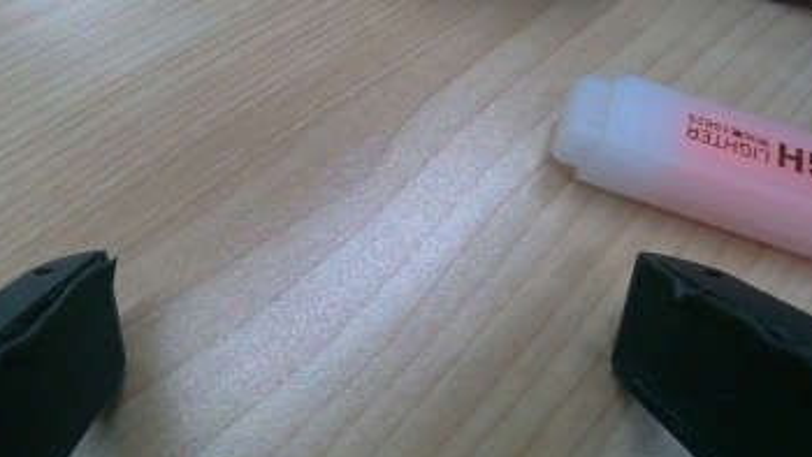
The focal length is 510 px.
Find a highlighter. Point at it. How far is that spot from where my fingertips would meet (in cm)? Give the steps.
Where the fingertips would meet: pixel (381, 287), depth ~ 11.2 cm
Highlighter: pixel (678, 151), depth ~ 9.9 cm
Forward = object depth - fingertip depth = 9.9 - 11.2 = -1.3 cm
Right of the fingertips ~ 5.8 cm
Down from the fingertips ~ -2.7 cm
Total distance = sqrt(forward**2 + right**2 + down**2) = sqrt((-1.3)**2 + 5.8**2 + (-2.7)**2) = 6.5 cm
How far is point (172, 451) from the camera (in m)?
0.089
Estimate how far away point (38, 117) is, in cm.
11.7
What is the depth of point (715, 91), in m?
0.124
